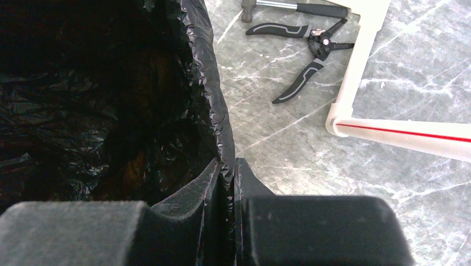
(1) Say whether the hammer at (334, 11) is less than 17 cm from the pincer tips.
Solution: no
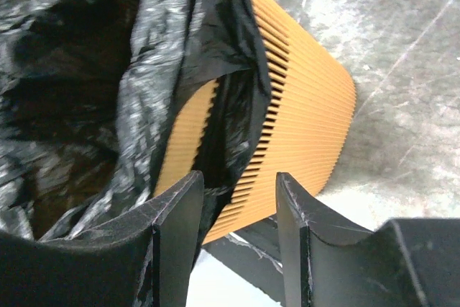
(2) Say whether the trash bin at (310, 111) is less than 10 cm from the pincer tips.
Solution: no
